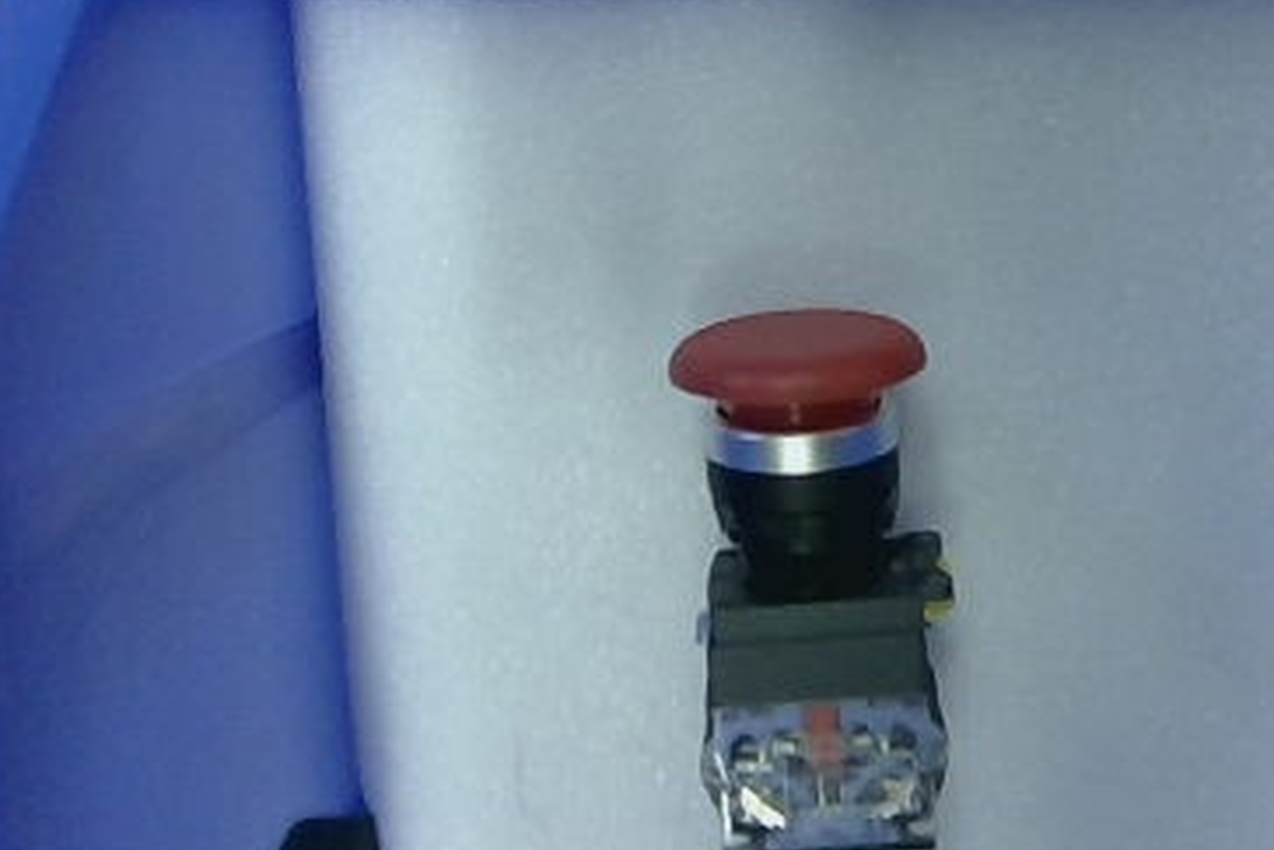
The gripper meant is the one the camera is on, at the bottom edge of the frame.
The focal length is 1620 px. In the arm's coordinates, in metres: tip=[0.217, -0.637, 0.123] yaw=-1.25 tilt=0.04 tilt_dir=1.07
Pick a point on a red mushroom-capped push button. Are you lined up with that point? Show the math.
Red mushroom-capped push button: at (810, 592)
Where the gripper would land: (868, 612)
Gap right in the image ≈ -0.009 m
Gap up in the image ≈ 0.002 m
Image right, in the arm's axes = (cos(yaw), sin(yaw)) = (cos(-1.25), sin(-1.25)) = (0.315, -0.949)
Image up, in the arm's axes = (-sin(yaw), cos(yaw)) = (0.949, 0.315)
Move = gap right × image right + gap up × image up = -0.009 × (0.315, -0.949) + 0.002 × (0.949, 0.315) = (-0.001, 0.009) m
Goal = tip + move = (0.217, -0.637) + (-0.001, 0.009) = (0.216, -0.628) m
Length of the move = √((-0.001)² + 0.009²) = 0.009 m
Lined up (within 0.02 m)? 0.009 < 0.02, so yes
